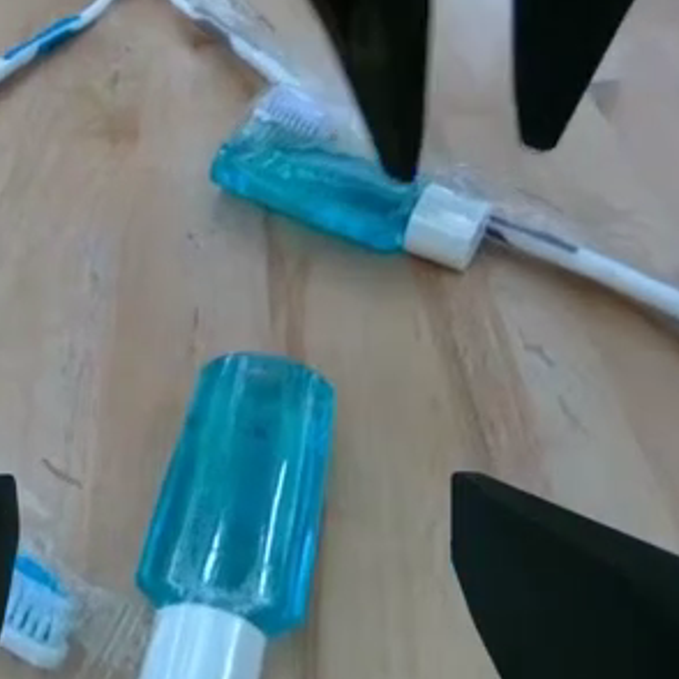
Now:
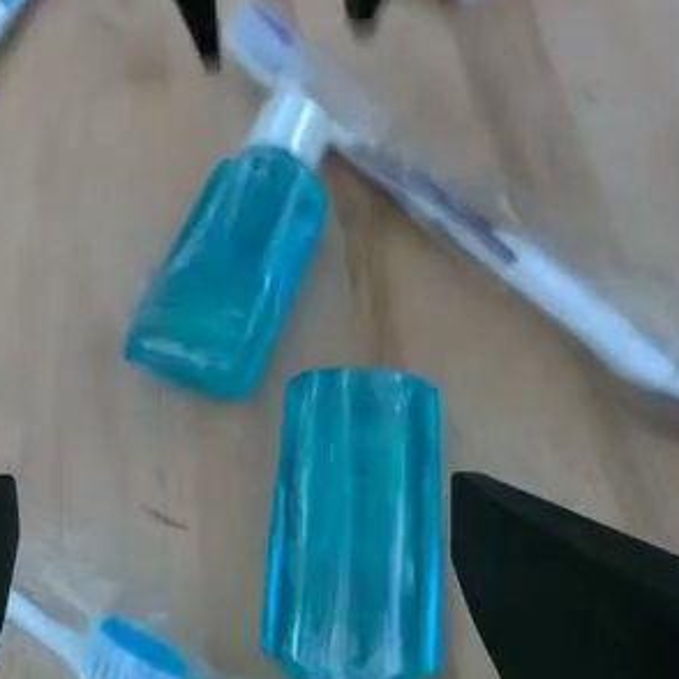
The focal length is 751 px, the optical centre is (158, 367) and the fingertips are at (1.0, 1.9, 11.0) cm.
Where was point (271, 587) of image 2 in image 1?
[157, 520]
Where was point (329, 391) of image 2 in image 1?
[236, 369]
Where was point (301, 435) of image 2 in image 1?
[206, 401]
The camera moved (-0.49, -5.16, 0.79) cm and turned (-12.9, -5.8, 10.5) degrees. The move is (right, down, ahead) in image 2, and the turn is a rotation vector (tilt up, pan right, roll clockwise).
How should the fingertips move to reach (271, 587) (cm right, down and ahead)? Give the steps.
Match in image 1: (157, 520)
Lens distortion: small
Without the rotation = (157, 520) rotated by (12.9, 5.8, -10.5) degrees = (245, 341)
Shift in y = 341 − 587 = -246 px
Pixels from centre = 341 − 367 = -26 px
Depth = (focal length × move down − pixels from centre × move ahead) / shift = (751 × (-5.16) − (-26) × 0.79) / (-246) = (-3875.16 − (-20.54)) / (-246) = -3854.62 / (-246) = 15.7 cm
Right of the camera = (x − centre x) × depth / focal length = (271 − 158) × 15.7 / 751 = 2.4 cm
Down from the camera = (y − centre y) × depth / focal length = (587 − 367) × 15.7 / 751 = 4.6 cm
Offset = (right, down, depth) − fingertips = (2.4, 4.6, 15.7) − (1.0, 1.9, 11.0) = (1.4, 2.7, 4.7) cm
Is that point where the fingertips would close? no
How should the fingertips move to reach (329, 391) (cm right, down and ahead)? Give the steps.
Match in image 1: (236, 369)
Lens distortion: small
Without the rotation = (236, 369) rotated by (12.9, 5.8, -10.5) degrees = (300, 174)
Shift in y = 174 − 391 = -217 px
Pixels from centre = 174 − 367 = -193 px
Depth = (focal length × move down − pixels from centre × move ahead) / shift = (751 × (-5.16) − (-193) × 0.79) / (-217) = (-3875.16 − (-152.47)) / (-217) = -3722.69 / (-217) = 17.2 cm
Right of the camera = (x − centre x) × depth / focal length = (329 − 158) × 17.2 / 751 = 3.9 cm
Down from the camera = (y − centre y) × depth / focal length = (391 − 367) × 17.2 / 751 = 0.5 cm
Offset = (right, down, depth) − fingertips = (3.9, 0.5, 17.2) − (1.0, 1.9, 11.0) = (2.9, -1.4, 6.2) cm
Is that point where the fingertips would close? no
